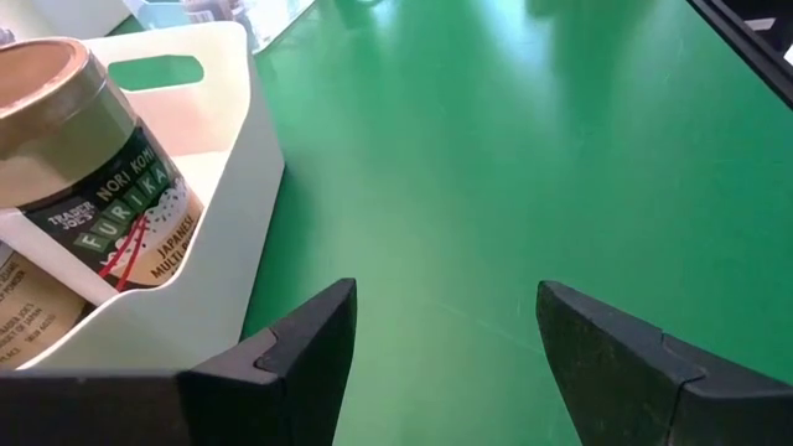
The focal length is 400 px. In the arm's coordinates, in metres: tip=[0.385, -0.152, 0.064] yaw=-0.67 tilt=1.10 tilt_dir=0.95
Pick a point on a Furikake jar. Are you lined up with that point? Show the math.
Furikake jar: at (92, 186)
Spot straight below the gripper: (443, 389)
Error right in the picture ≈ -0.099 m
Error up in the picture ≈ 0.027 m
Picture right, in the arm's axes = (cos(yaw), sin(yaw)) = (cos(-0.67), sin(-0.67)) = (0.784, -0.621)
Picture up, in the arm's axes = (-sin(yaw), cos(yaw)) = (0.621, 0.784)
Move = error right × picture right + error up × picture up = -0.099 × (0.784, -0.621) + 0.027 × (0.621, 0.784) = (-0.061, 0.083) m
Target = tip + move = (0.385, -0.152) + (-0.061, 0.083) = (0.324, -0.069) m
Length of the move = √((-0.061)² + 0.083²) = 0.103 m
Lined up (within 0.02 m)? 0.103 ≥ 0.02, so no
